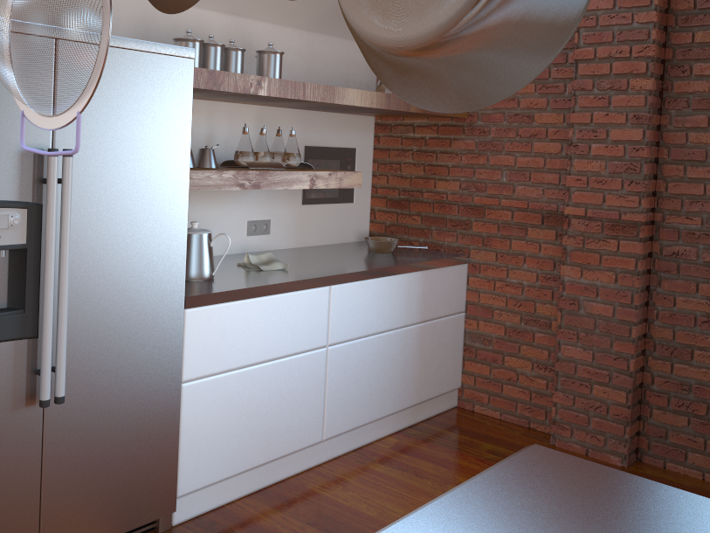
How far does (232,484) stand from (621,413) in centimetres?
184

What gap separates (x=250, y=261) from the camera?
361 cm

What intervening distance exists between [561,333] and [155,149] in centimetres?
226

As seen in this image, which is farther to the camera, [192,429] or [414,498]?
[414,498]

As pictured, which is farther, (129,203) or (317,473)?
(317,473)

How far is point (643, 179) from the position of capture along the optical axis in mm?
3561

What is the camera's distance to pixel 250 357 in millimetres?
3137

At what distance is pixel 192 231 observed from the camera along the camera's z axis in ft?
10.3

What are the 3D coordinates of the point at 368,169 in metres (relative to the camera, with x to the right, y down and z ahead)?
(0.08, -0.59, 4.70)

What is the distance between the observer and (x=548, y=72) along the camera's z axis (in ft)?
12.9

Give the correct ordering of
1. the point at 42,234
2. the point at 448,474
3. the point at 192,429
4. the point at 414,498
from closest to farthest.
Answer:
the point at 42,234 < the point at 192,429 < the point at 414,498 < the point at 448,474

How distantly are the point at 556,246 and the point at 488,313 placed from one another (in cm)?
56

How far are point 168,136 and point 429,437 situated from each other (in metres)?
2.15

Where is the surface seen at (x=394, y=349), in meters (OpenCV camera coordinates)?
(0.19, 0.41, 3.91)

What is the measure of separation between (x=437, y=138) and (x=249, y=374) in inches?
77.0

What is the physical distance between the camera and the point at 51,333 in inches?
93.1

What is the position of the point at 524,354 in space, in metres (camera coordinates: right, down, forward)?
(0.90, 0.46, 4.20)

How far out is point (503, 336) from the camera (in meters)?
4.28

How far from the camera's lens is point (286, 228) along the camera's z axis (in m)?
4.22

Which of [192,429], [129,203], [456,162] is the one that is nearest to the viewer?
[129,203]

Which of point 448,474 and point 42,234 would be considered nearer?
point 42,234

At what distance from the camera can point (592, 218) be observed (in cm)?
375

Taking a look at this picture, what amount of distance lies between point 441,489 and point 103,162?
1993 mm
